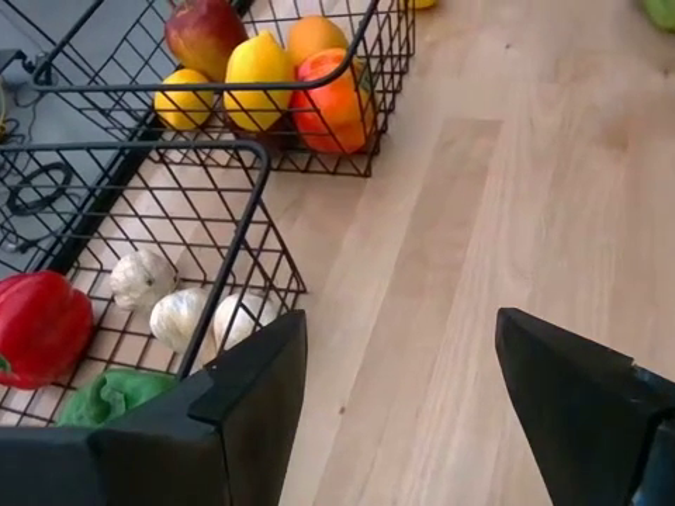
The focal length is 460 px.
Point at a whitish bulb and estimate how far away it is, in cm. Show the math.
Location: (144, 274)
Opposite edges: (114, 299), (165, 259)
Size in the image = sqrt((165 - 114)^2 + (299 - 259)^2) = 65 px
Physical size ≈ 4.7 cm
Depth = focal length * physical size / size in the image = 460 * 4.7 / 65 = 33.3 cm
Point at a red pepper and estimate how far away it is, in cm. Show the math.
Location: (24, 323)
Opposite edges: (17, 274), (31, 389)
Size in the image = sqrt((31 - 17)^2 + (389 - 274)^2) = 116 px
Physical size ≈ 8.4 cm
Depth = focal length * physical size / size in the image = 460 * 8.4 / 116 = 33.3 cm
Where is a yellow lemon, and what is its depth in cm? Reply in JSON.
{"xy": [259, 65], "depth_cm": 33.2}
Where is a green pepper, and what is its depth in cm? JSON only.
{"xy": [121, 388], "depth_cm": 25.4}
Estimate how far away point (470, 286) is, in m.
0.307
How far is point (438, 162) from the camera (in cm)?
36.9
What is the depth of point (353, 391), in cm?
29.1
